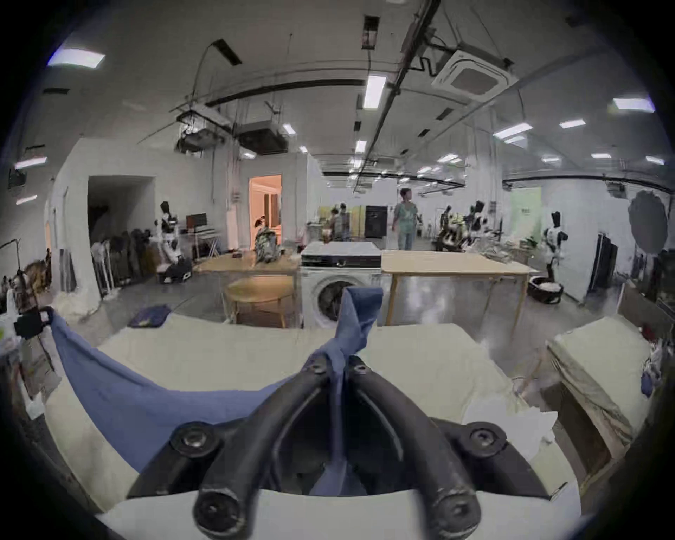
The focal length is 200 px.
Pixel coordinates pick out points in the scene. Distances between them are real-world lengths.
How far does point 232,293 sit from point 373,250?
4.395 ft

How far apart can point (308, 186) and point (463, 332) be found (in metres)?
6.295

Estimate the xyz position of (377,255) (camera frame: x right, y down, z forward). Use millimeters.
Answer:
(284, -105, 1397)

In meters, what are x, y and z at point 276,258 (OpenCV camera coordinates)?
(-0.523, -0.097, 1.664)

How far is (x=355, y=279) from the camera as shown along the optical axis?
143.3 centimetres

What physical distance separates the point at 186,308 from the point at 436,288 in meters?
3.901

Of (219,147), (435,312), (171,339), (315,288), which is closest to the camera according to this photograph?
(171,339)

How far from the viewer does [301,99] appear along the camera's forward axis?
16.749 feet

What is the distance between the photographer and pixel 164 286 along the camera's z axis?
288.4 centimetres

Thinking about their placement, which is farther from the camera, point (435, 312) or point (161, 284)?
point (161, 284)

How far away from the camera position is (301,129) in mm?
7018

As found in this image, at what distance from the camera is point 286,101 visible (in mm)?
5122

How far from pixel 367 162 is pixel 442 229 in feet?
13.279

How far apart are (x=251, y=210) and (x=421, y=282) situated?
559.7 cm

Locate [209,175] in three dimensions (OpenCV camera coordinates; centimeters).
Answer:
(-406.1, -298.1, 502.6)

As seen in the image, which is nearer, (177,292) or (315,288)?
(315,288)

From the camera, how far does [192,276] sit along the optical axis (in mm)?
3468

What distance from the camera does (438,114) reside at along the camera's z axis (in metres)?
5.443

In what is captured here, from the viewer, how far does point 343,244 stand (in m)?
1.786

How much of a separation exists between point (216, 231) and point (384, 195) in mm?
6280

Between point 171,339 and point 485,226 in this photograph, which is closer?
point 171,339

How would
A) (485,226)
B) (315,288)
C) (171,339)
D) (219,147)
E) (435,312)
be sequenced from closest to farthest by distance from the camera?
(171,339) < (315,288) < (435,312) < (485,226) < (219,147)

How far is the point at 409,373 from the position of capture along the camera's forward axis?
67.1 centimetres
